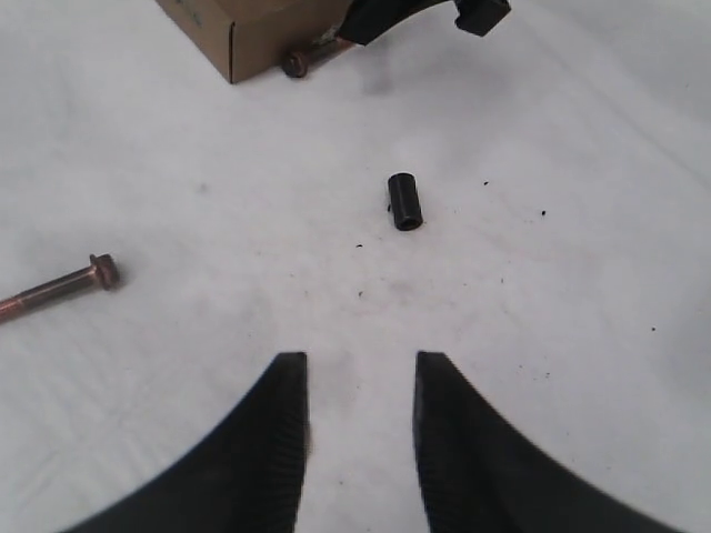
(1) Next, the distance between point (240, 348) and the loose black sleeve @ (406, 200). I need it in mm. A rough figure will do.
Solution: 133 mm
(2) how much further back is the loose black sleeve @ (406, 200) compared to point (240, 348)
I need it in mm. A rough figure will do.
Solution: 48 mm
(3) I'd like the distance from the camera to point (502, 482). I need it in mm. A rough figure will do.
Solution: 70 mm
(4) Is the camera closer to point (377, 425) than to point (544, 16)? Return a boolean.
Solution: true
